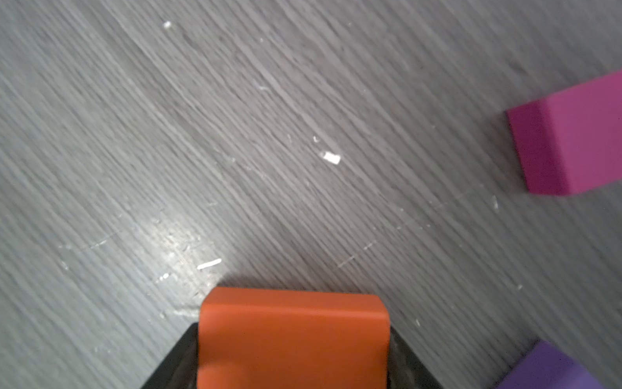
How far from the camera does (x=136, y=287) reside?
9.4 centimetres

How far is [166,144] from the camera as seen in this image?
3.59 inches

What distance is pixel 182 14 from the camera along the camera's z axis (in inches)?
3.48

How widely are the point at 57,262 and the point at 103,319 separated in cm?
2.5

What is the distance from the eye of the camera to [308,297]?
0.088 meters

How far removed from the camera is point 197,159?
9.2 centimetres

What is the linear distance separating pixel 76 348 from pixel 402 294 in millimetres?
121

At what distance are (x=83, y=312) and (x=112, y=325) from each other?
11 mm

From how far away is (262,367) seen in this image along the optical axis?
8.2 centimetres

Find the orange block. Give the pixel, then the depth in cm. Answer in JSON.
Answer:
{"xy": [294, 353], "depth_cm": 8.2}

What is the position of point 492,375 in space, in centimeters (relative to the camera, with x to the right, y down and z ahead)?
(6.6, 6.1, 9.9)

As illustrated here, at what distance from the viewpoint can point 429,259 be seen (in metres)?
0.095

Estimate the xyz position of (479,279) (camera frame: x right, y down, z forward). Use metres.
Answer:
(0.060, 0.028, 0.096)

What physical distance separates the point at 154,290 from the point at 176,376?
32 millimetres

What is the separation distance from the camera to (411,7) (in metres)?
0.090
